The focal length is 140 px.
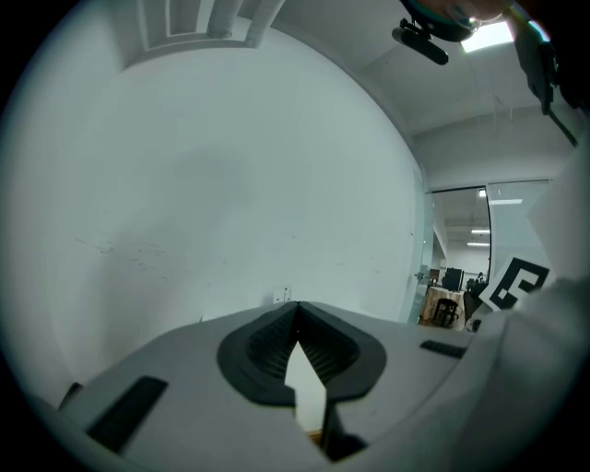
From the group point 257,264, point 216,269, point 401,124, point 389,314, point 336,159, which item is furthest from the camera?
point 401,124

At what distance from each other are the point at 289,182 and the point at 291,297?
1.437 feet

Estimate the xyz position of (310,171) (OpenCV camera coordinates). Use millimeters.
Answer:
(59, -264, 547)

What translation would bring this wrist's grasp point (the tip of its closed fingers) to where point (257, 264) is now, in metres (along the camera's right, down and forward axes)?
(-0.135, 0.045, 0.335)

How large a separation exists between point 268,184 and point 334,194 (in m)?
0.308

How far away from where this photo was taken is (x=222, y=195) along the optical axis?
0.389 metres

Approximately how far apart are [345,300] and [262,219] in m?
0.578

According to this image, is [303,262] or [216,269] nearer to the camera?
[216,269]

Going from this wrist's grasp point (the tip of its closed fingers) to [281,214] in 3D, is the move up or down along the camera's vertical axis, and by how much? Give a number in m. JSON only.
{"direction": "up", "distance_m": 0.125}

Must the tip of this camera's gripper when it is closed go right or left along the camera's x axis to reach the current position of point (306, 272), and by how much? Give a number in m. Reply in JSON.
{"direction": "right", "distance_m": 0.033}

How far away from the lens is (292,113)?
50.2cm

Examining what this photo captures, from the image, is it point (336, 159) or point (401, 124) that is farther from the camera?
point (401, 124)

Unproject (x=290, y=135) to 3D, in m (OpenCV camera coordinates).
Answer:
(-0.022, -0.404, 0.499)

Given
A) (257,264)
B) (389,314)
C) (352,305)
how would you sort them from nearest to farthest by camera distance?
1. (257,264)
2. (352,305)
3. (389,314)

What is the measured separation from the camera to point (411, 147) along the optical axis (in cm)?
196.3

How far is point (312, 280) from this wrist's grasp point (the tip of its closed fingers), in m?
0.471

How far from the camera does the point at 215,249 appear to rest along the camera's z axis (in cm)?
38.0

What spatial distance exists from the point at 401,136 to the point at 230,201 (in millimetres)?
1955

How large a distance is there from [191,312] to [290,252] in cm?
39.1

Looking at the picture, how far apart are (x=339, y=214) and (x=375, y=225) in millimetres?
333

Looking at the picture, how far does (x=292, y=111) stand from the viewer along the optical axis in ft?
1.645

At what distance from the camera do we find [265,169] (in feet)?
1.492

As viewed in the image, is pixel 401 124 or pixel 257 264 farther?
pixel 401 124

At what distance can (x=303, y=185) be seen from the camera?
0.531 metres

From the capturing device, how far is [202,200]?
0.360 m

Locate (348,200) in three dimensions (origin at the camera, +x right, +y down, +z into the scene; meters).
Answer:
(0.265, -0.170, 0.661)

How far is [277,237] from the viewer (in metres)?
0.479
